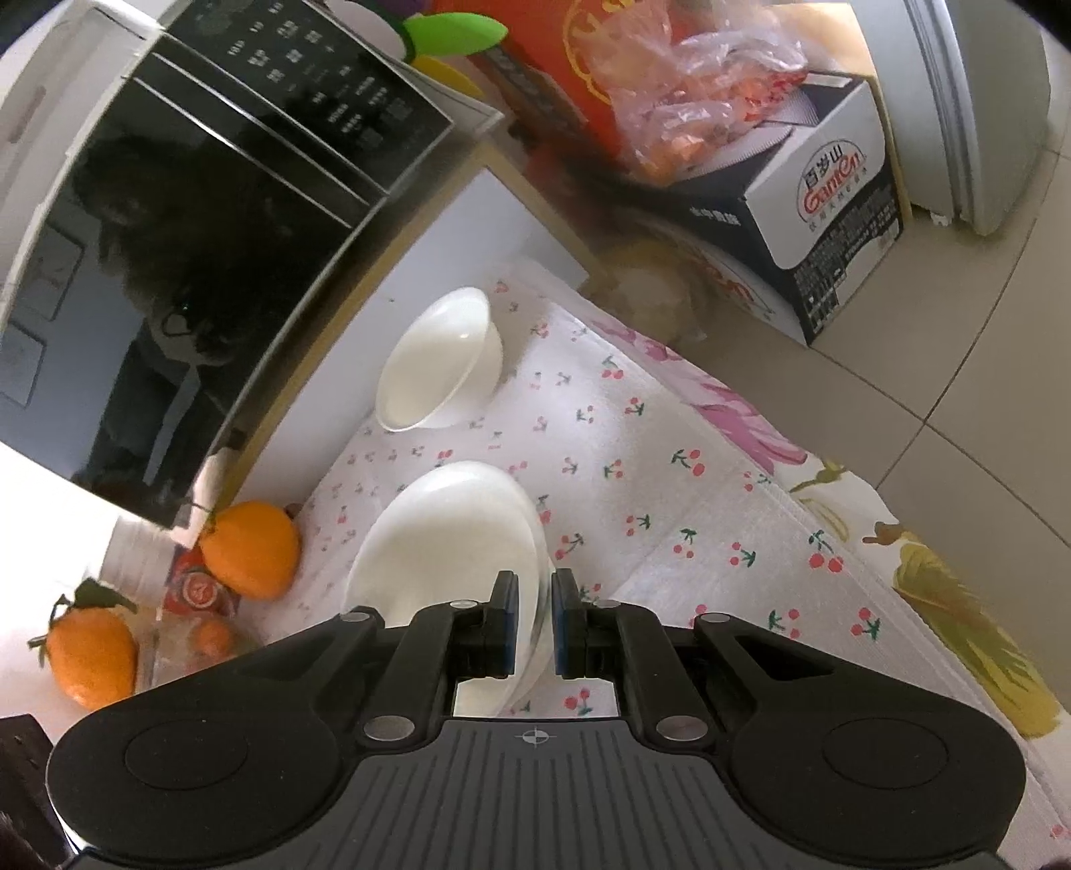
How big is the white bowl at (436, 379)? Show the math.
True span ≈ 10.4 cm
Opposite edges: (406, 430), (487, 300)
Span in the image = √((487 − 406)² + (430 − 300)²) = 153 px
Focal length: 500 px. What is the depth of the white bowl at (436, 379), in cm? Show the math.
Depth = focal length × true span ÷ span in the image = 500 × 10.4 ÷ 153 = 34.0 cm
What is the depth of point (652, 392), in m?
0.246
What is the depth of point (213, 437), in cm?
36.5
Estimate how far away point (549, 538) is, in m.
0.256
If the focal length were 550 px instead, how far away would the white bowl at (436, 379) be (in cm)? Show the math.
Depth = focal length × true span ÷ span in the image = 550 × 10.4 ÷ 153 = 37.4 cm
